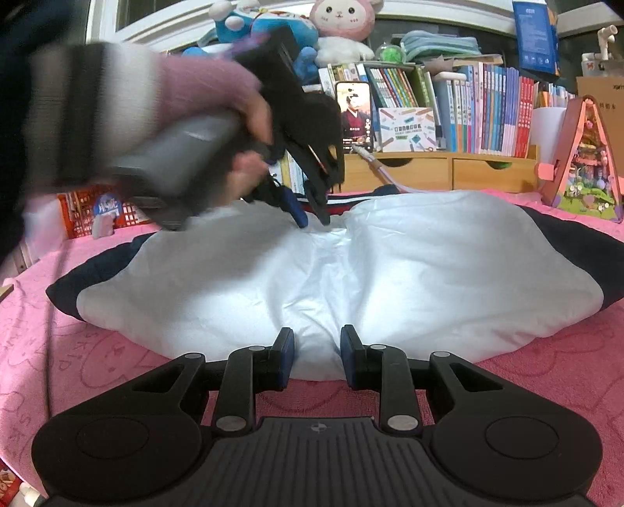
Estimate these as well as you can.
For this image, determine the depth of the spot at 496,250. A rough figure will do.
7 inches from the camera.
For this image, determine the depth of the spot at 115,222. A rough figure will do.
22 inches from the camera.
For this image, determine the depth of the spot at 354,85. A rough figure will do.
21 inches from the camera.
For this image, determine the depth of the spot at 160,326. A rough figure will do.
6 inches from the camera.
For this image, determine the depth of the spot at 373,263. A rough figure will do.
7 inches from the camera.
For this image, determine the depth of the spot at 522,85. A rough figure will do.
18 inches from the camera.
